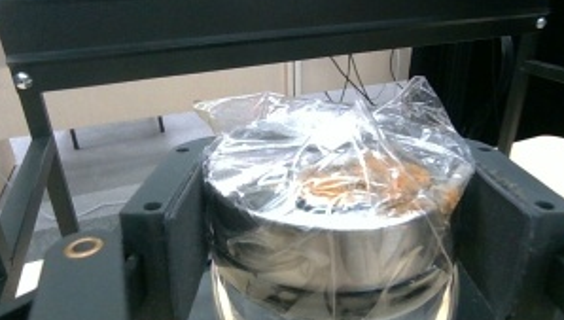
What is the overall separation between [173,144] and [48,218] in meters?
0.67

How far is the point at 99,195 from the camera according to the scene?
165.5cm

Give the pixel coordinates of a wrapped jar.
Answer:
[334, 194]

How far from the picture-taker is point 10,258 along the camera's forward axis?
14.1 centimetres

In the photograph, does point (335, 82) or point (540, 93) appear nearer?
point (540, 93)

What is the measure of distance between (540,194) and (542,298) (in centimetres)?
1.8

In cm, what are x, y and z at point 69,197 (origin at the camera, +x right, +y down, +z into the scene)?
(-13.0, 2.3, 25.7)

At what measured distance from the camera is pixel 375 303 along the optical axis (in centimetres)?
6.7

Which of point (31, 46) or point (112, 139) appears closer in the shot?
point (31, 46)

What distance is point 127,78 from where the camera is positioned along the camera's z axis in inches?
9.28

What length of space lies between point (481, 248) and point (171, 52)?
205 millimetres

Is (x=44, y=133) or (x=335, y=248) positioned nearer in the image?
(x=335, y=248)

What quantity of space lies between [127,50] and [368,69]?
1565mm

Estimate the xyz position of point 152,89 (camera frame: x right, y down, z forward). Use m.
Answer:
(-0.450, -0.245, 1.434)

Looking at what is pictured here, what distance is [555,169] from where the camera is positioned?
0.46 m

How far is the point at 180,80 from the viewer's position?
1.46 meters

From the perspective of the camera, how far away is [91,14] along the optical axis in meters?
0.21

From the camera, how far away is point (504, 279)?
7.3 centimetres
